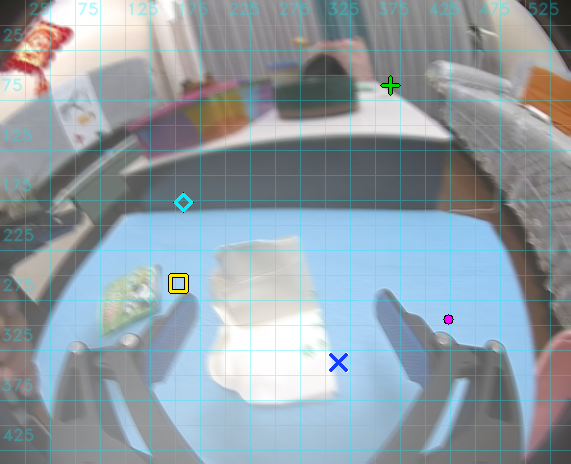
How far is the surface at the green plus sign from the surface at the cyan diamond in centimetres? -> 197.4
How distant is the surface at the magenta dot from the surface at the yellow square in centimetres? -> 28.5
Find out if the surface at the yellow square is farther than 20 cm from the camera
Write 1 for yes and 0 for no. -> 1
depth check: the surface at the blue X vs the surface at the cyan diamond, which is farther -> surface at the cyan diamond
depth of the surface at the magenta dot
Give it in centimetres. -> 13.9
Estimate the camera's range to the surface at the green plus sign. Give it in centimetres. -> 143.0
